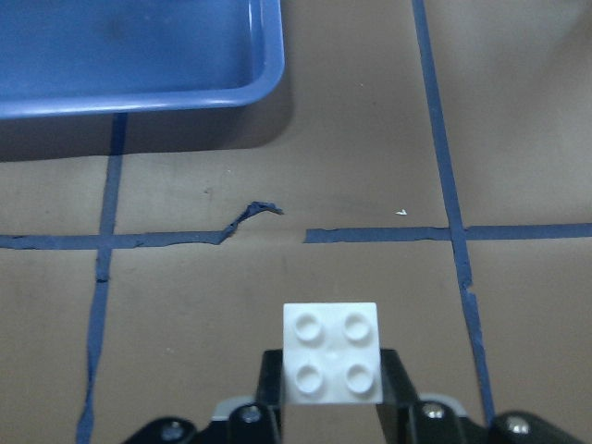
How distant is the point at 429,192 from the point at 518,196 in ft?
0.207

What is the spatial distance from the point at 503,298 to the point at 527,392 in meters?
0.058

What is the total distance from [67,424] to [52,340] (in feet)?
0.166

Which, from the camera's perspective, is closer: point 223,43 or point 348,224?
point 348,224

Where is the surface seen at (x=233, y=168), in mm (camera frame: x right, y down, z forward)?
(-49, -36, 308)

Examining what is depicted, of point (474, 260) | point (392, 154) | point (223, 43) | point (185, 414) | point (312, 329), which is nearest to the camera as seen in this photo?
point (312, 329)

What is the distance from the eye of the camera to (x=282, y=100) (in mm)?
329

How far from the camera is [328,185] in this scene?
30.4 cm

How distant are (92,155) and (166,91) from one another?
0.074m

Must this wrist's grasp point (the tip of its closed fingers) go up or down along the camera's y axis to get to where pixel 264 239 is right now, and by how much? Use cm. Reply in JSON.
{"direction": "up", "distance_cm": 4.6}

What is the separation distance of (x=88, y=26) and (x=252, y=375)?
1.012ft

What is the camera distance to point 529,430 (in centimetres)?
10.1

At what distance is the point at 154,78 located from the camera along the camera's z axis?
0.335 metres

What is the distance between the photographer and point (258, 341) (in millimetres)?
267

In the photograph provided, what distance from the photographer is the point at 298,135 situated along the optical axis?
31.8cm

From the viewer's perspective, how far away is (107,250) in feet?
0.938

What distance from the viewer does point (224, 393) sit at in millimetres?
256

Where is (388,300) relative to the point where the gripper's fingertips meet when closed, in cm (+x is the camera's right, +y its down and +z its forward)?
(4.5, -0.8, 11.7)

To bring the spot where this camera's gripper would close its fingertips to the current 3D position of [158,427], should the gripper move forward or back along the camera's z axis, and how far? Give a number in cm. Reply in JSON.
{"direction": "back", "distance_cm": 5.7}

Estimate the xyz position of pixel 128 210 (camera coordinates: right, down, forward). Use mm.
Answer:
(-120, -6, 296)

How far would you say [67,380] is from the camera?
0.257 metres

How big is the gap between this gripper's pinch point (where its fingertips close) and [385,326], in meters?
0.119

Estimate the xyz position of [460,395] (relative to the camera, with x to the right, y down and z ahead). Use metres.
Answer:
(0.096, 0.106, 0.257)

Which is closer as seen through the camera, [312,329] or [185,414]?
[312,329]

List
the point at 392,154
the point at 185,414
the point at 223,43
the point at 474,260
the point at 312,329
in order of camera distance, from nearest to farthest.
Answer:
the point at 312,329 < the point at 185,414 < the point at 474,260 < the point at 392,154 < the point at 223,43

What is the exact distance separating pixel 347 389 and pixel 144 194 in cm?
21.5

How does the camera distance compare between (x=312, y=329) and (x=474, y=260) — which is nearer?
(x=312, y=329)
